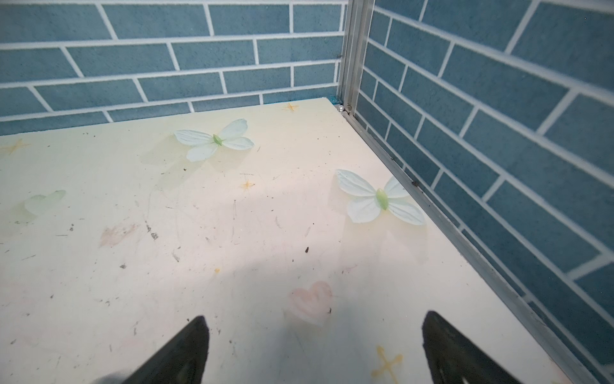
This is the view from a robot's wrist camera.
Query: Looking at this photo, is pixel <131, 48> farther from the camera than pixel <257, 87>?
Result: no
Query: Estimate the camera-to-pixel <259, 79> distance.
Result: 39.4 centimetres
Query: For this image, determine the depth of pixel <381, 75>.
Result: 37.2 centimetres
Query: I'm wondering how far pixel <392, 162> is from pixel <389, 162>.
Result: 0.6 centimetres
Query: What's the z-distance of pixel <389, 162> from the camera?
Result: 37.5 centimetres
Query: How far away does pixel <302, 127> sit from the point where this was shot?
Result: 35.2 centimetres
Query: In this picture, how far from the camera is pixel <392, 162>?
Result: 37.7 centimetres
